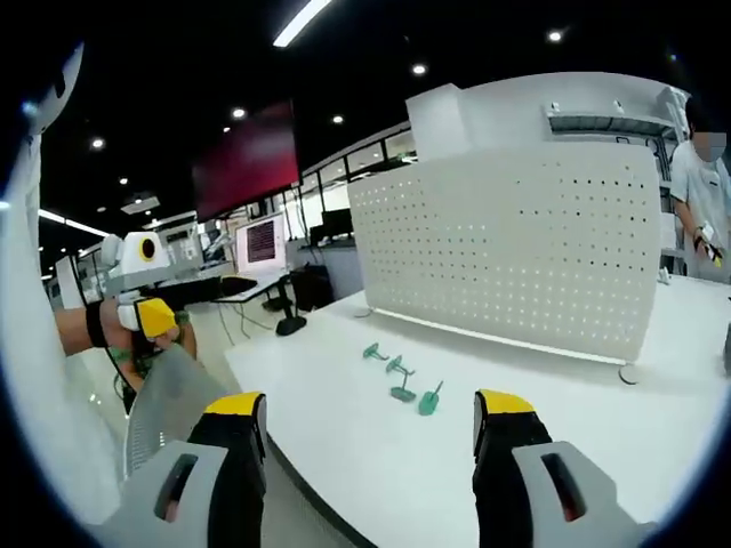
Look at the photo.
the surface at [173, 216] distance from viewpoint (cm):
464.3
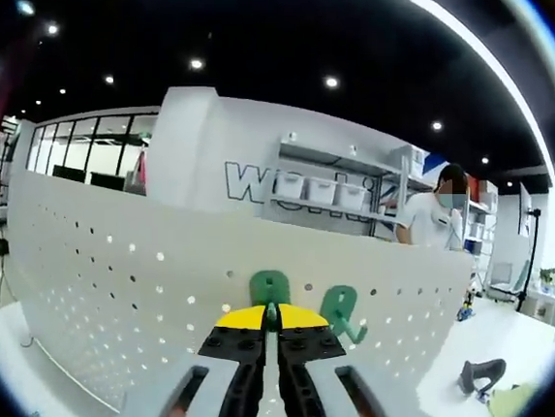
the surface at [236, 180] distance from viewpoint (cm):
255.2
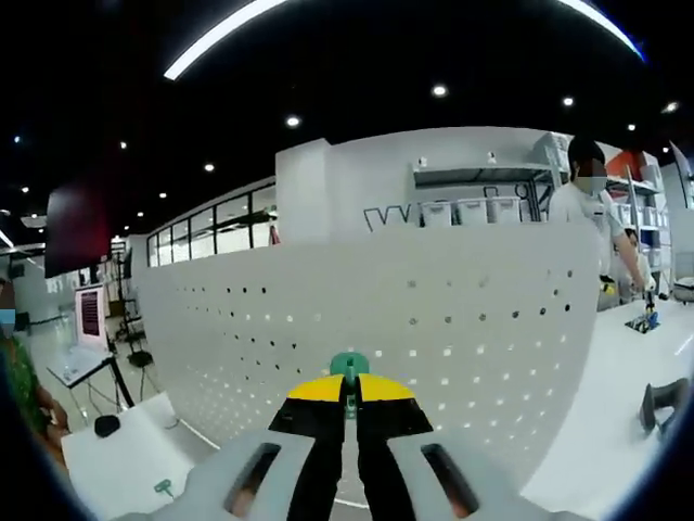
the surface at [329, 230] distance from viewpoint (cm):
257.6
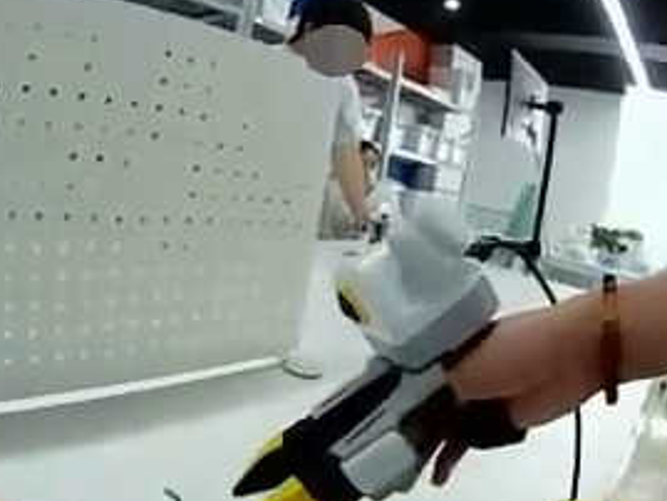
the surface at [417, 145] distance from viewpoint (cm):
446.0
